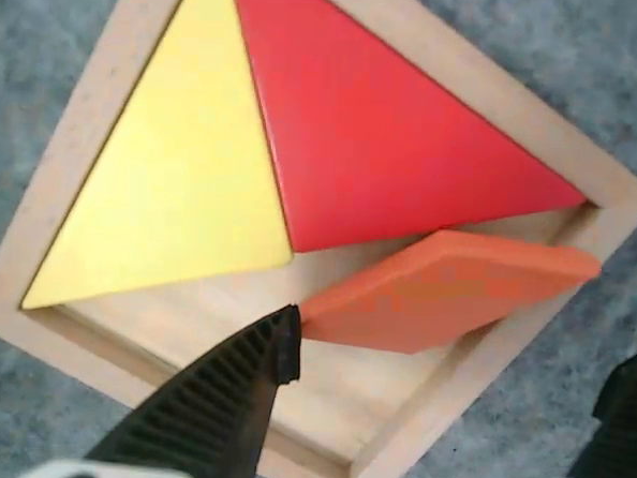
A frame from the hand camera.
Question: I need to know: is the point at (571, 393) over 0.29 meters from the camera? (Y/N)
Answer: N

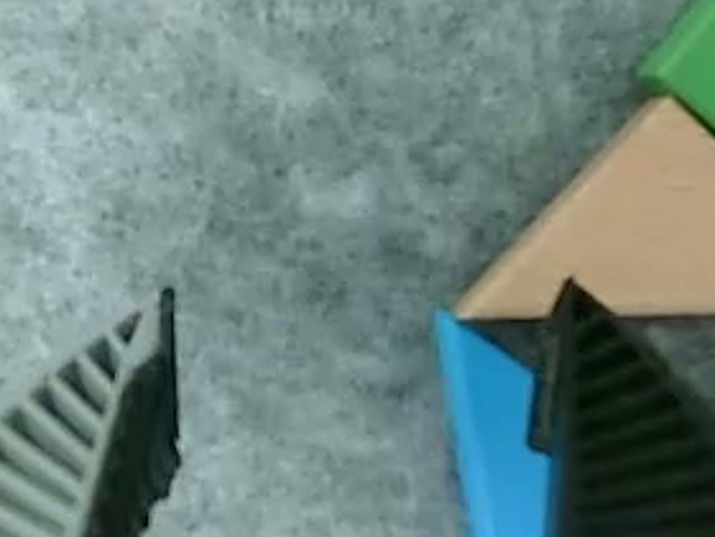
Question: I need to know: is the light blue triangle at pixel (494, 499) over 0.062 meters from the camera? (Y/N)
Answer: Y

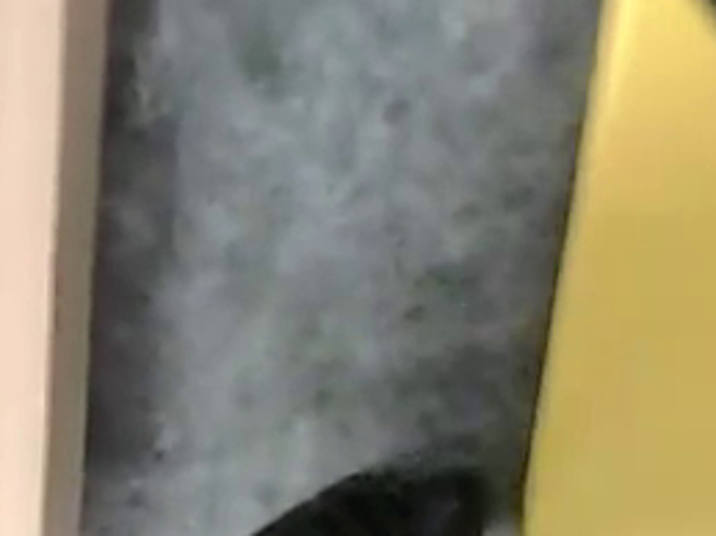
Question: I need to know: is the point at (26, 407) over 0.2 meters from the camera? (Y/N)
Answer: N

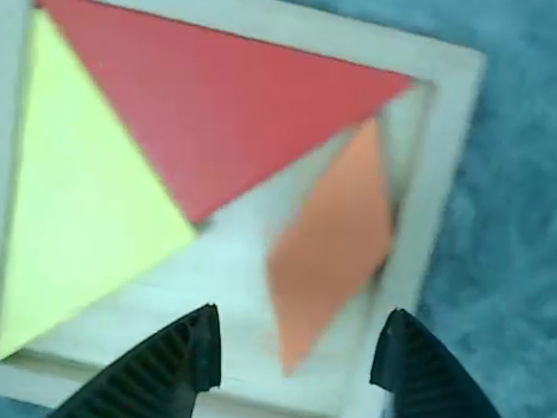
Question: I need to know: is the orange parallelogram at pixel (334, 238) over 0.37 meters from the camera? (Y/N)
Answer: N

